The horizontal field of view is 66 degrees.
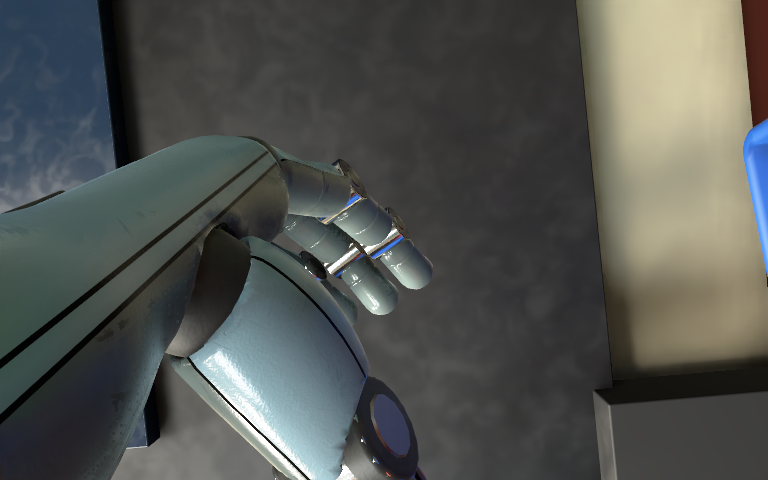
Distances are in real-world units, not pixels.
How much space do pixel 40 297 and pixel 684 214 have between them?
638 millimetres

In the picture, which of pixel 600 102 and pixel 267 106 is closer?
pixel 267 106

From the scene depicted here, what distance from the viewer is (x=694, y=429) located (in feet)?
1.641

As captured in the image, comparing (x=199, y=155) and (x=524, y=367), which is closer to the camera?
(x=199, y=155)

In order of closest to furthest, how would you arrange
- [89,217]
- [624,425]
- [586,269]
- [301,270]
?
[89,217] < [301,270] < [624,425] < [586,269]

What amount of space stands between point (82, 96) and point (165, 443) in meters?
0.333

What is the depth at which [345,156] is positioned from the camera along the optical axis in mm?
555

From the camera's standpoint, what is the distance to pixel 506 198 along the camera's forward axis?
0.548 m

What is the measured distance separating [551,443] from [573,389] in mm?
54

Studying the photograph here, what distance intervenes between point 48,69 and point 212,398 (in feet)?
1.788

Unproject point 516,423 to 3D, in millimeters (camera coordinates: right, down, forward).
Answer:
(123, 170, 553)

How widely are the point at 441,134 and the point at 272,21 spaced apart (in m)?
0.190

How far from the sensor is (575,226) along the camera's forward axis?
21.48 inches

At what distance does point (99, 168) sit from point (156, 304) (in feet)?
1.692

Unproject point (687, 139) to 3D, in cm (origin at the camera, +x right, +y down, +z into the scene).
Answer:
(30.6, -10.1, 60.2)

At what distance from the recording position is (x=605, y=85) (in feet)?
1.983

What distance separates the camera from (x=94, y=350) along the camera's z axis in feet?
0.225

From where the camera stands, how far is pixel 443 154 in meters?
0.550

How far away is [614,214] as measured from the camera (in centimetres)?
60.7

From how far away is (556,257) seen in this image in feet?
1.795

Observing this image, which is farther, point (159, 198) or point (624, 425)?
point (624, 425)

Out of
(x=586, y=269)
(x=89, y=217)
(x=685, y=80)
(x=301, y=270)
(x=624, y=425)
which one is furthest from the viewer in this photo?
(x=685, y=80)

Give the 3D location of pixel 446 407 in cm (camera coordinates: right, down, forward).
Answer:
(5.8, 15.6, 55.6)
